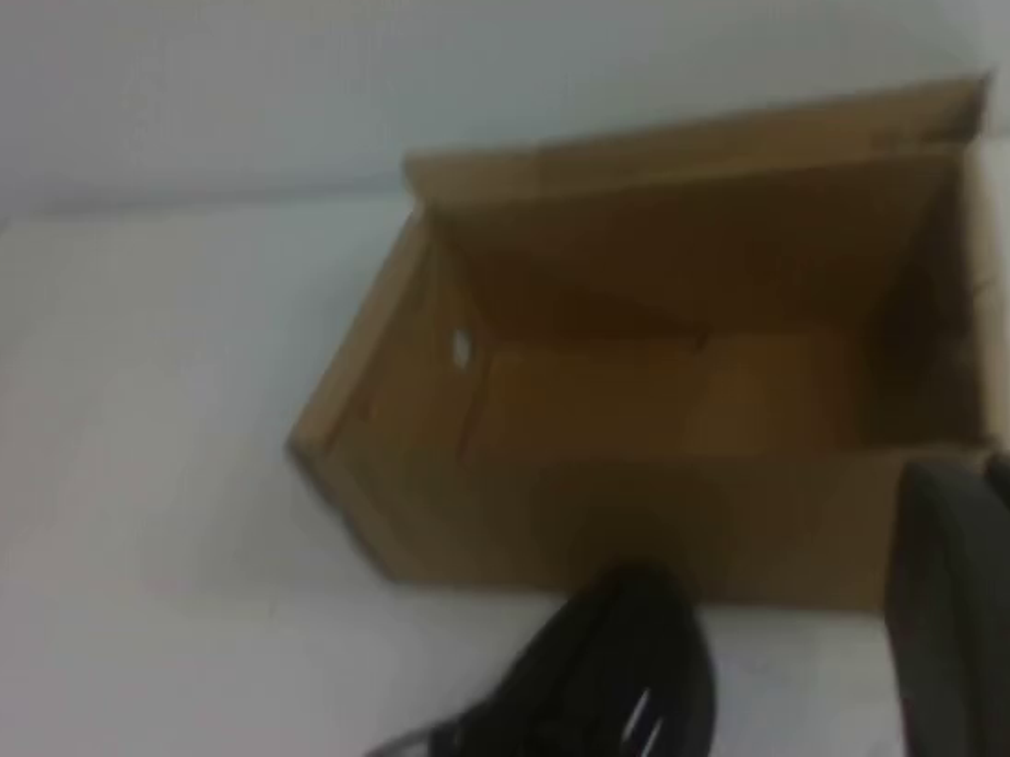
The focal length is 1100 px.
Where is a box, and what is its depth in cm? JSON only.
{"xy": [677, 347], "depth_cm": 68.8}
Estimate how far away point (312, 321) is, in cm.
84.2
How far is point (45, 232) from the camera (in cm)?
110.5
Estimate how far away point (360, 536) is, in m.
0.567
